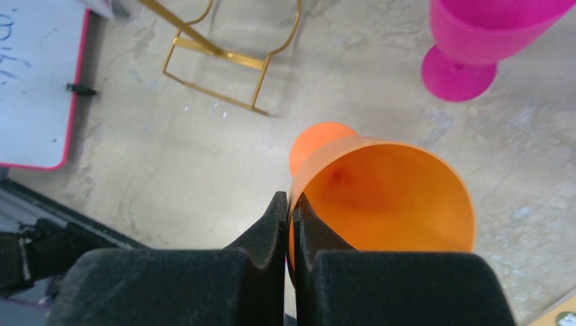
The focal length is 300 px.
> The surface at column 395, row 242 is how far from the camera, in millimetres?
Looks like 156 millimetres.
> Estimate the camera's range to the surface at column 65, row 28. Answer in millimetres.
The depth is 480 millimetres.
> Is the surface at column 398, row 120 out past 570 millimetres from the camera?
no
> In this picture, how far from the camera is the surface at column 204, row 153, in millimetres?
Roughly 433 millimetres from the viewpoint.
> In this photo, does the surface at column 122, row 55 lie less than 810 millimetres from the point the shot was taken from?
yes
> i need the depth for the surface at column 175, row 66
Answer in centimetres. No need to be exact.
The depth is 46 centimetres.
